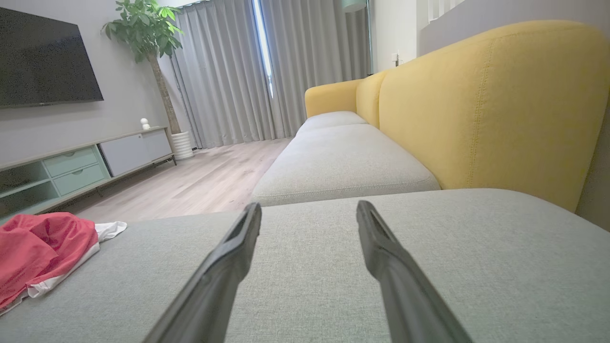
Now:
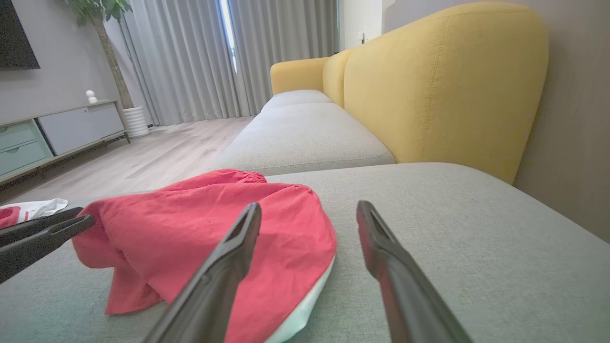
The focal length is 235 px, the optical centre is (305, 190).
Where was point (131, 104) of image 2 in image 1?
[179, 129]
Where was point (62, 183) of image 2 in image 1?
[117, 202]
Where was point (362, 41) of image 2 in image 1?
[396, 62]
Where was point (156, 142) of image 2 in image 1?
[199, 164]
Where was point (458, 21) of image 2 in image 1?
[505, 43]
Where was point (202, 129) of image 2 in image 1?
[241, 151]
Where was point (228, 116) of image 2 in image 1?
[264, 138]
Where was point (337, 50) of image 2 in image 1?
[370, 72]
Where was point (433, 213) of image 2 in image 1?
[494, 249]
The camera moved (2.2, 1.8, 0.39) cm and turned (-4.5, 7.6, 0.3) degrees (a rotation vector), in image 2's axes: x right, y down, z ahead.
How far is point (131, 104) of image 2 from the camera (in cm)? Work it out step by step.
In image 1: (179, 129)
Lens distortion: small
Corrected for the turn = (179, 129) rotated by (4.5, -7.6, -0.3) degrees = (131, 103)
Shift in y = 103 − 104 = -1 px, too small to triangulate
Depth ≈ 294.3 cm
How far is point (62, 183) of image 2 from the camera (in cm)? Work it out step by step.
In image 1: (117, 202)
Lens distortion: too large to triangulate
Depth ≈ 173.9 cm
